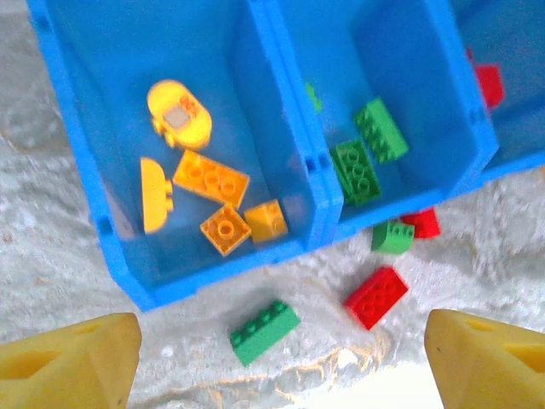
right or left: where does the yellow curved lego at (180,118) have to go to get to the small orange-yellow brick at (266,221)?
Right

Please state whether the green lego at (277,319) is down or up from the yellow curved lego at (180,118) in the image frame.
Down

Direction check: does moving the yellow curved lego at (180,118) to the green lego at (277,319) mean going left or right in the image?
Right

